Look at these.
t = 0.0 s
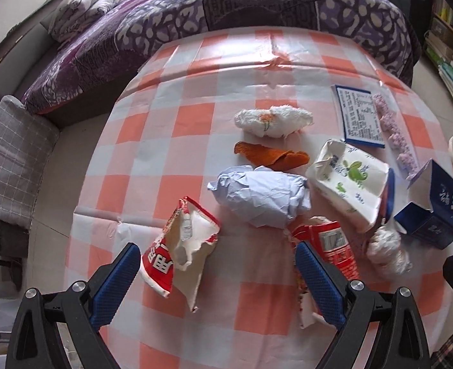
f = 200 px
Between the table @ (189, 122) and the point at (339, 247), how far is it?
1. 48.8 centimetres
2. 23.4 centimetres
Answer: 2.
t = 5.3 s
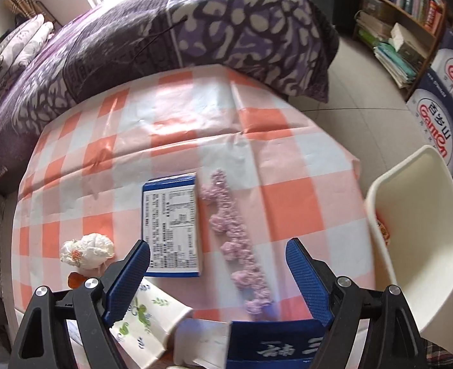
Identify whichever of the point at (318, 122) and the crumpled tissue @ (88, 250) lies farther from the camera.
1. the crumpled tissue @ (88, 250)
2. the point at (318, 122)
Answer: 2.
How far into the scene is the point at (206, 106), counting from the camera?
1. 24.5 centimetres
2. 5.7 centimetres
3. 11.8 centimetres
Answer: 1.
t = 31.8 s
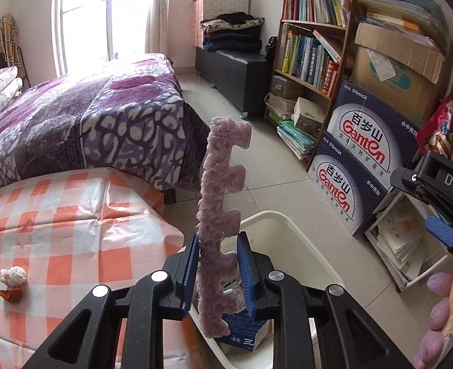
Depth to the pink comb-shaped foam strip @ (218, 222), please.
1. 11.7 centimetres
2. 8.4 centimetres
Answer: 1.
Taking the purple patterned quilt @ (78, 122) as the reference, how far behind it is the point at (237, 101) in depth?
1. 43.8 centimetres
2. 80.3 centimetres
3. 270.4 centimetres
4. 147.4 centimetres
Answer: 2.
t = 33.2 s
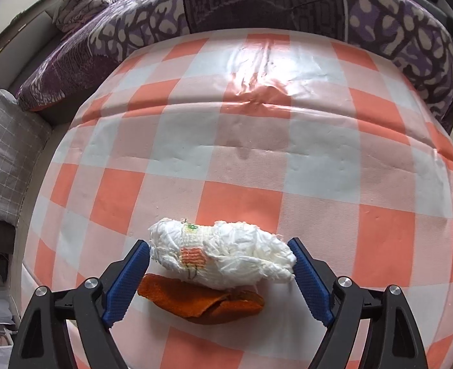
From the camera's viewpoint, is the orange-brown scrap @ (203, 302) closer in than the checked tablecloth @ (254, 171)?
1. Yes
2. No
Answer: 1.
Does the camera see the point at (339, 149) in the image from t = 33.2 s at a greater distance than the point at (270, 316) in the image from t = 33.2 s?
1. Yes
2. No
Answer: 1.
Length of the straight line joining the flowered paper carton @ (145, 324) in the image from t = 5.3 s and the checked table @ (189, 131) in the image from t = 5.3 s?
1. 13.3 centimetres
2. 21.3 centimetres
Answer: 2.
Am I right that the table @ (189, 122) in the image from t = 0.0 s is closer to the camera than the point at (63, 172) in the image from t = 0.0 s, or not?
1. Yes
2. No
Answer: 1.
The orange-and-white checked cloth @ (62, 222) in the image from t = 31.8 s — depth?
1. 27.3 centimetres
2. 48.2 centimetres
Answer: 1.
